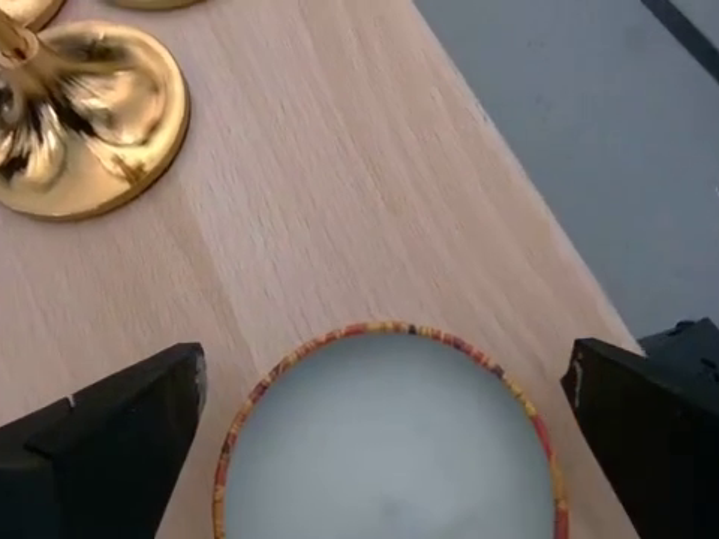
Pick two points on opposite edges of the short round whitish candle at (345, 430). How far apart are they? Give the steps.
Actual size ≈ 5.6 cm
Edge pixels: (229, 430), (545, 430)
Size in the image = 545 - 229 = 316 px
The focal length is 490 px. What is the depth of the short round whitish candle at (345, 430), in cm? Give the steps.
Distance from the camera = focal length · actual size / size in the image = 490 · 5.6 / 316 = 8.7 cm
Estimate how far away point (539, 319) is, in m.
0.124
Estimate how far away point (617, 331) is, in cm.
12.3
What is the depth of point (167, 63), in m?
0.147
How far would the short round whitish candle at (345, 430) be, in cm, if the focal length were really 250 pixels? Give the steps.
Distance from the camera = focal length · actual size / size in the image = 250 · 5.6 / 316 = 4.4 cm
